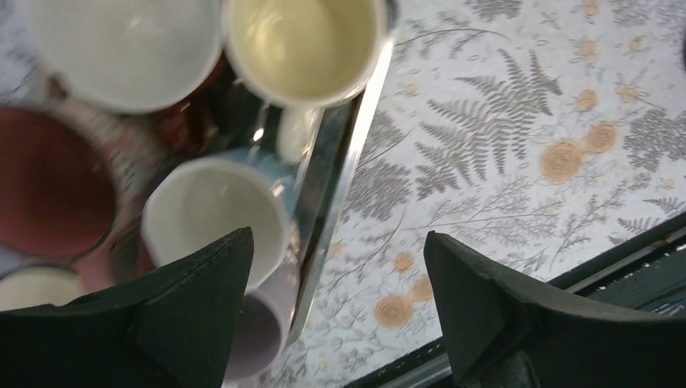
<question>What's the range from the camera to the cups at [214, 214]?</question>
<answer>roughly 20.8 cm</answer>
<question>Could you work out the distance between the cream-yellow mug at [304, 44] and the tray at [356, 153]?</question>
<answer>roughly 9.8 cm</answer>
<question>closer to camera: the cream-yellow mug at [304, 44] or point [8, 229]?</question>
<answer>point [8, 229]</answer>
